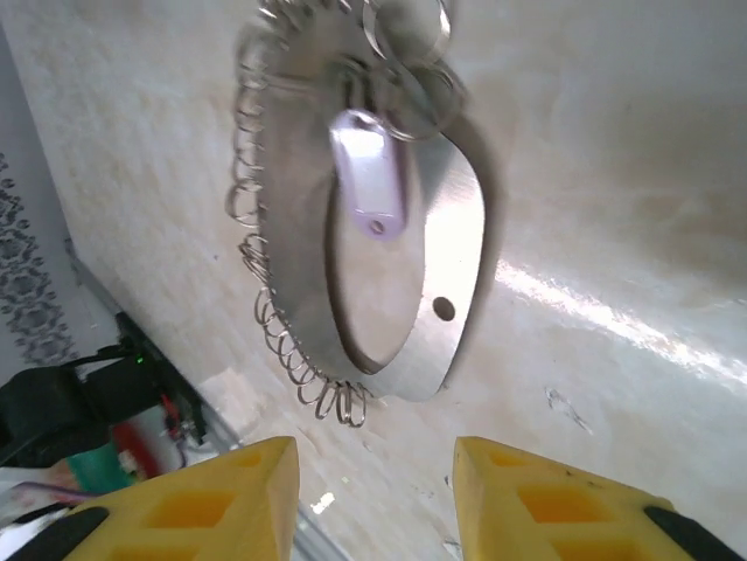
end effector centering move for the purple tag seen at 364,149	0 inches left / 2 inches up
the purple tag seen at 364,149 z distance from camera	6 inches
